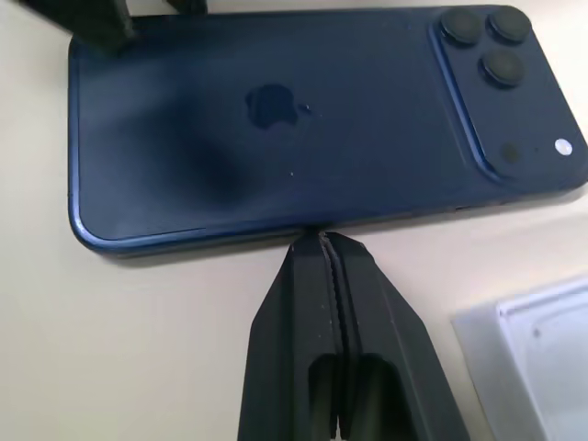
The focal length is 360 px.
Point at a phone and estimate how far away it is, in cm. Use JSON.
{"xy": [240, 126], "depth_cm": 9.9}
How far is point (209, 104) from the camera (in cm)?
10.0
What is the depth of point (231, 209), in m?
0.09
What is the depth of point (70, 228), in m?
0.10
